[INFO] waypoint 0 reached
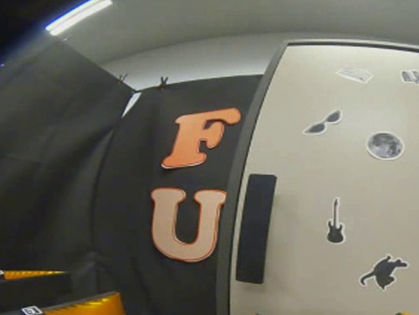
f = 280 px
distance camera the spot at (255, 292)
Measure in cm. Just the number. 25.4
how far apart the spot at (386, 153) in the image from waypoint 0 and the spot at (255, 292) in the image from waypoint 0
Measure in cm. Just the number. 23.9
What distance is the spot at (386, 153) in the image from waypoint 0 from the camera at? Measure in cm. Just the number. 25.8
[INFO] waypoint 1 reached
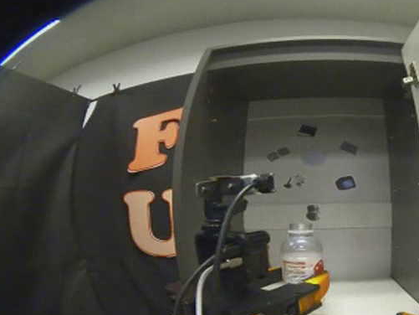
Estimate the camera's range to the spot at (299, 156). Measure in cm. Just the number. 63.4
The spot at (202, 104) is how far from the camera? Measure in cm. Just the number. 47.3
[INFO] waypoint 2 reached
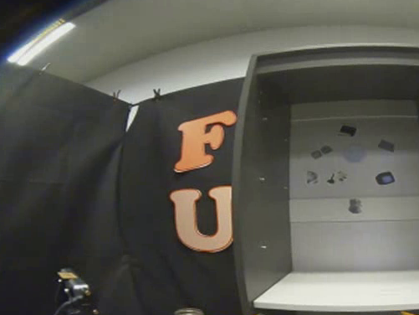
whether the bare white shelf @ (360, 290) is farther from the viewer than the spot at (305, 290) no
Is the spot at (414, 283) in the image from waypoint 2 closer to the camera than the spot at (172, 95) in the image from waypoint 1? yes
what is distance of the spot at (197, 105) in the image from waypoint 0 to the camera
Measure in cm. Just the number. 106.2
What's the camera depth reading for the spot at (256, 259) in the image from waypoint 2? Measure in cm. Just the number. 44.2
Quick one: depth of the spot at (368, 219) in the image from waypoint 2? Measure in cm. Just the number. 54.4
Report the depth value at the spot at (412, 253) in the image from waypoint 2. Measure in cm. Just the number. 45.6
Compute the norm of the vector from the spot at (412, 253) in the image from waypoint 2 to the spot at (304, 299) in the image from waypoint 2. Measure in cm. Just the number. 33.5
